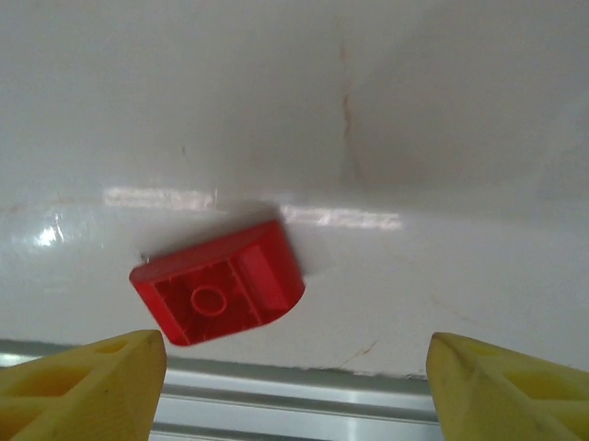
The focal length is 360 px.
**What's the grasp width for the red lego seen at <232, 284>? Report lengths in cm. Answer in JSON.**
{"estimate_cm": 3.5}

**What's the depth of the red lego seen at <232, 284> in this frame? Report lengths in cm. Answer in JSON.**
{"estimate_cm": 12.8}

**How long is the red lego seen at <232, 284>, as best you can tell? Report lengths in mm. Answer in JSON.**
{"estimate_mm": 59}

